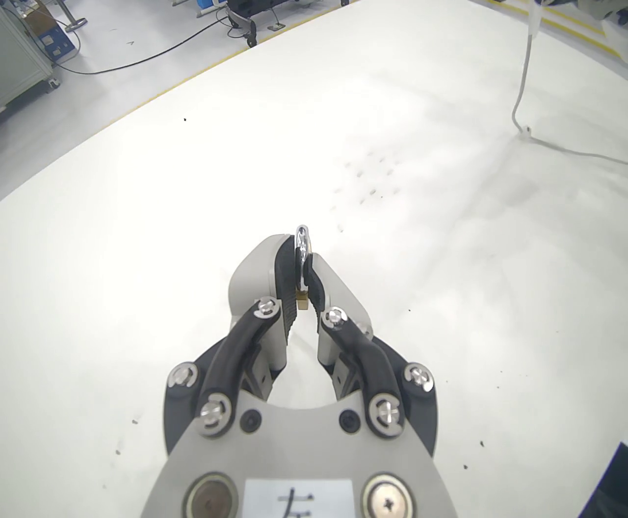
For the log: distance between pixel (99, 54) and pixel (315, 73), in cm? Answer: 322 cm.
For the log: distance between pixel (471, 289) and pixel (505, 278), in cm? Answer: 3 cm.
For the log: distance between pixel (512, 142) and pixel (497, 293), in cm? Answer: 18 cm.
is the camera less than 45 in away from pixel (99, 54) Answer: No.
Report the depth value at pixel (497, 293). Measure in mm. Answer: 181 mm.
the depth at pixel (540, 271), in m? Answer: 0.18 m.
